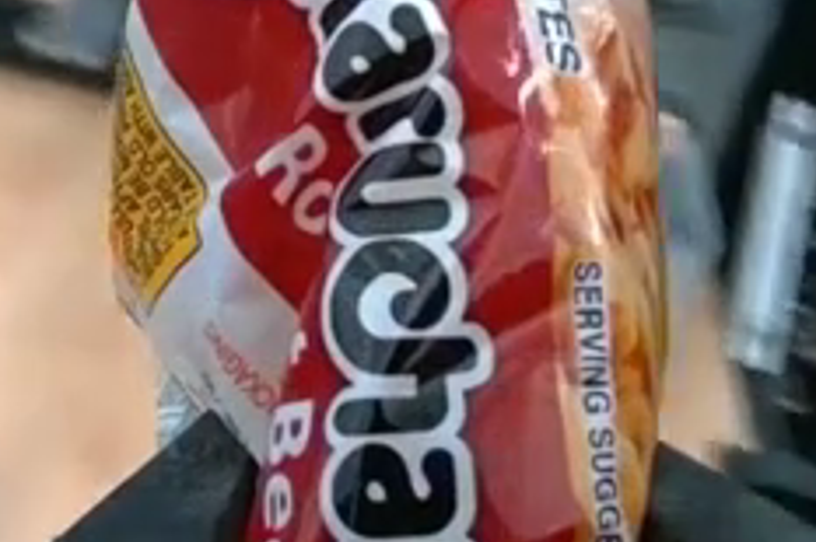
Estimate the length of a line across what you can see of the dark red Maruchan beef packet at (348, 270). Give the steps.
True size ≈ 4.7 cm
Edge pixels: (117, 288), (665, 246)
Size in the image = √((665 - 117)² + (288 - 246)²) = 550 px
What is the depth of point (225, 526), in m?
0.08
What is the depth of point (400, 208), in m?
0.08
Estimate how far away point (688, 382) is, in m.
0.59
